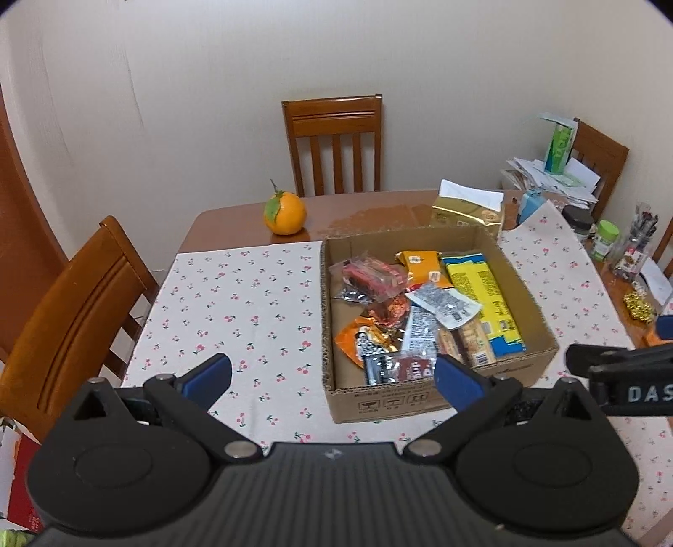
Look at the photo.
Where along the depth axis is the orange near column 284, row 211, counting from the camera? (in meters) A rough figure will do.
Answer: 0.54
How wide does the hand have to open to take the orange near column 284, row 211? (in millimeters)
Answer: 77
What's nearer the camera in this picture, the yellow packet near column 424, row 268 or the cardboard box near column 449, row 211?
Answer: yellow packet
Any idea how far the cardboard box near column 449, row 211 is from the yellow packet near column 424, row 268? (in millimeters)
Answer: 156
